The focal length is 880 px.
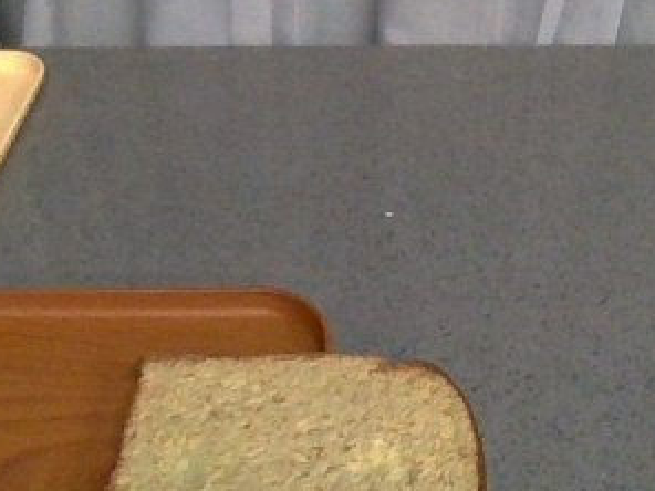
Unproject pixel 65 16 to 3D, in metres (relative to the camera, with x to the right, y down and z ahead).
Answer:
(-0.207, -0.181, 0.670)

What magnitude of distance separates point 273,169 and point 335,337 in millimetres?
150

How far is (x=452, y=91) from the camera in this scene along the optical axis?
0.63 meters

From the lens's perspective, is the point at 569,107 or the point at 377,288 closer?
the point at 377,288

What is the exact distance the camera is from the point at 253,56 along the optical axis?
673 mm

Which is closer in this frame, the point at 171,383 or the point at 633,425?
the point at 171,383

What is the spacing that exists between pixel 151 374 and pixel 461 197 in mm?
231

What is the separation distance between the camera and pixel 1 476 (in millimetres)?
365

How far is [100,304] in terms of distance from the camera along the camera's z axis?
0.44 meters

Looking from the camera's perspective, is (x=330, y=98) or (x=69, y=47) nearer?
(x=330, y=98)

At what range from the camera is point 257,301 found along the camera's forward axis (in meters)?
0.44

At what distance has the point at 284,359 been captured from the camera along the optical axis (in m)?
0.38

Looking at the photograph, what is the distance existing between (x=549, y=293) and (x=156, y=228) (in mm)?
217

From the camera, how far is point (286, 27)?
680 millimetres

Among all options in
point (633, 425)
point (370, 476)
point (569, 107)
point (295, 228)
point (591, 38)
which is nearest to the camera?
point (370, 476)

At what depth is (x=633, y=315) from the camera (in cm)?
45.9

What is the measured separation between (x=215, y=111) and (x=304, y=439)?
12.30 inches

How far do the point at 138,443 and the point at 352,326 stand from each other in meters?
0.13

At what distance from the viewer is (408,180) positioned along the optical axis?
1.791ft

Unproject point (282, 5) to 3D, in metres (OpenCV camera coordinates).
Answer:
(-0.035, -0.185, 0.667)

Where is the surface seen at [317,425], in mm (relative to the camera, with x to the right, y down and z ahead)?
(-5, 70, 353)

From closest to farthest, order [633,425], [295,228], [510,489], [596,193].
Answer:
[510,489], [633,425], [295,228], [596,193]

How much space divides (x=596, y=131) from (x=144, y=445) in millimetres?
381
